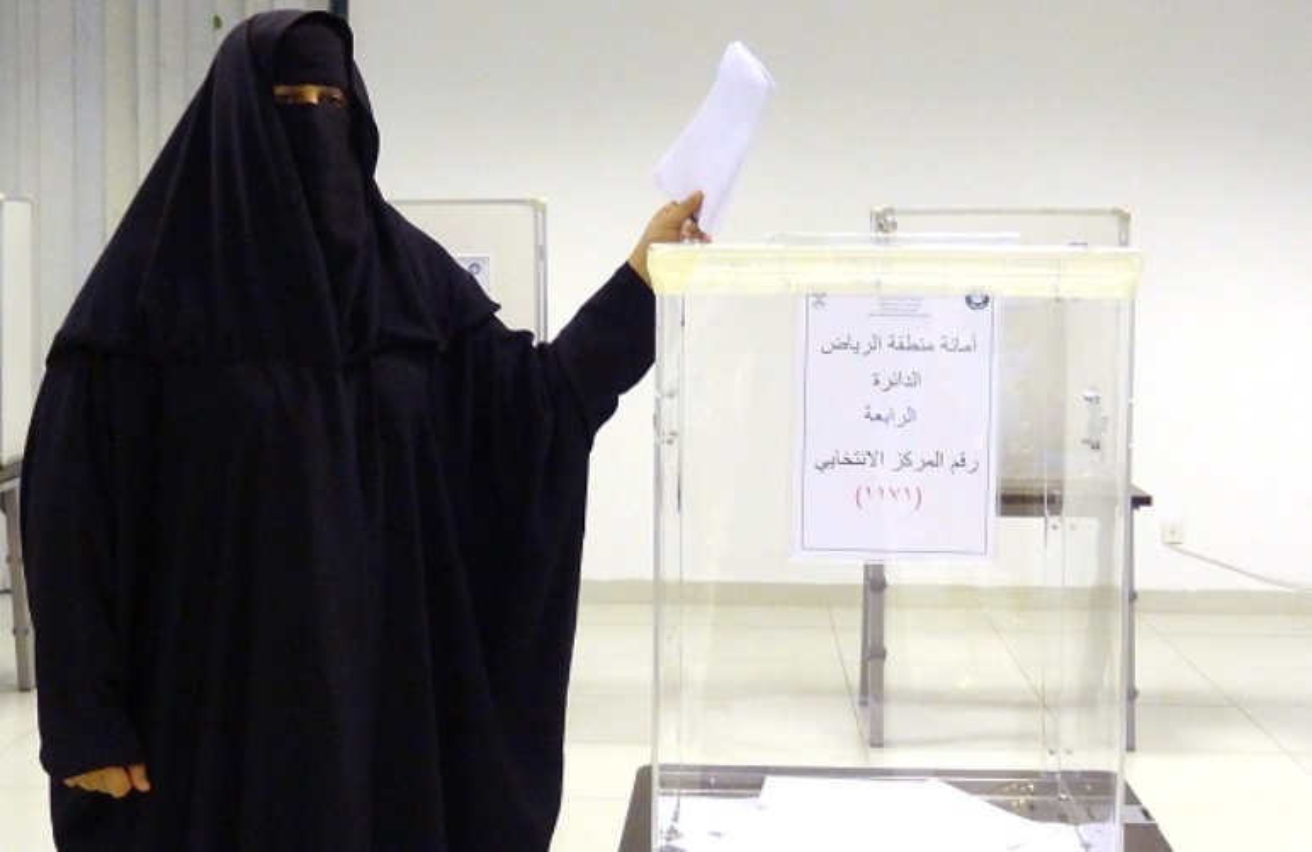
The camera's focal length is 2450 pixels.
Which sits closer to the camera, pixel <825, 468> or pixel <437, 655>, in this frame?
pixel <825, 468>
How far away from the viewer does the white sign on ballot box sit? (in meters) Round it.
2.5m or so.
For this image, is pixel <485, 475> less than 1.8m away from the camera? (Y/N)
N
